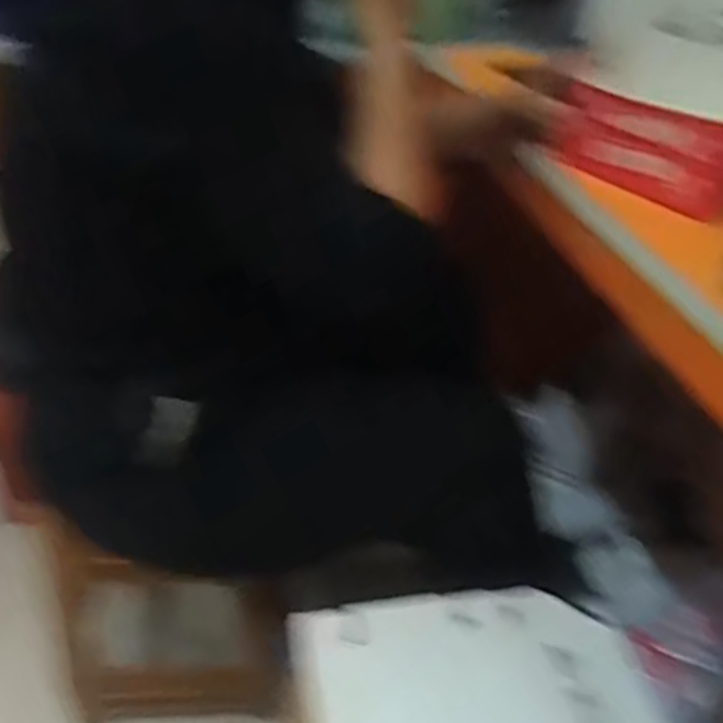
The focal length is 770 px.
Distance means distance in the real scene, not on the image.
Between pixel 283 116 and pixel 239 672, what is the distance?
76.3 centimetres

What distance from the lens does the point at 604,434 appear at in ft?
4.67

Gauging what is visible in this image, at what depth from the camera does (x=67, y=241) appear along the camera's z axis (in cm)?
87.8

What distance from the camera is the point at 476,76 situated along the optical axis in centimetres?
107.7

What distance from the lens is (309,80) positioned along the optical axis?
2.651 feet

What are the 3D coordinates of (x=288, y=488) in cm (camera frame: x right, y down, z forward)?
(-8.7, 15.4, 93.1)

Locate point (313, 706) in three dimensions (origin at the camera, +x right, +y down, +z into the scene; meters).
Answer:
(-0.050, 0.356, 0.772)

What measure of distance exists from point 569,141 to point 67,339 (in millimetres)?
604

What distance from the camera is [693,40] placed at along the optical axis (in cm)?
86.1

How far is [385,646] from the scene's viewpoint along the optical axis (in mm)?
826

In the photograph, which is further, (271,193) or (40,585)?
(40,585)

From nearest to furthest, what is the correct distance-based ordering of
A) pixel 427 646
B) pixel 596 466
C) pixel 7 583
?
pixel 427 646, pixel 596 466, pixel 7 583

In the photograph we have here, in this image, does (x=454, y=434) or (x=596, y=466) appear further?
(x=596, y=466)

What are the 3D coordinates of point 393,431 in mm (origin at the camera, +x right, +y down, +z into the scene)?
(38, 83, 894)

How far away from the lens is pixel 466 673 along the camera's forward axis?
80.9 cm

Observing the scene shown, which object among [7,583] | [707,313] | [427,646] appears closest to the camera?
[707,313]

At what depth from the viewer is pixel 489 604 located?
34.59 inches

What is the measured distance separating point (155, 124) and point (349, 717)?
64.3 centimetres

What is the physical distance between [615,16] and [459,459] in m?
0.55

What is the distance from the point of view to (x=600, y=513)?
4.331 ft

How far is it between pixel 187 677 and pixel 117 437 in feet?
1.53

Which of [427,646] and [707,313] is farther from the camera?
[427,646]

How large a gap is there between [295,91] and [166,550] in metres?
0.52
